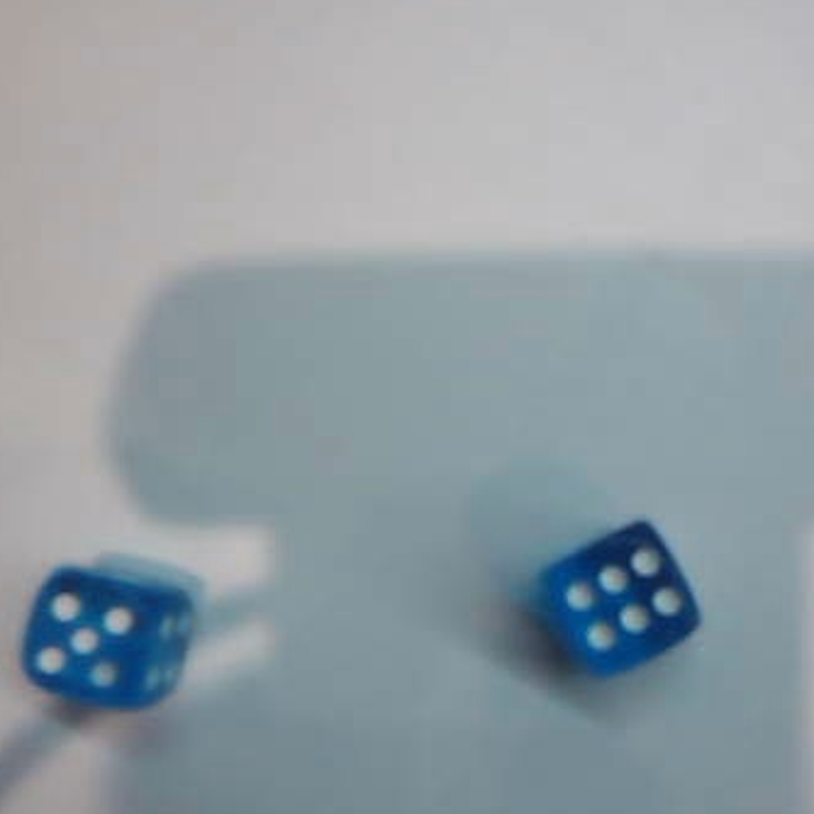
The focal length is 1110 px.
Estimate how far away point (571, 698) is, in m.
0.110
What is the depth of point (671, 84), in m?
0.111
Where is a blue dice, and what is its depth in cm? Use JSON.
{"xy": [620, 603], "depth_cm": 10.0}
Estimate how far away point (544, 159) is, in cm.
11.2
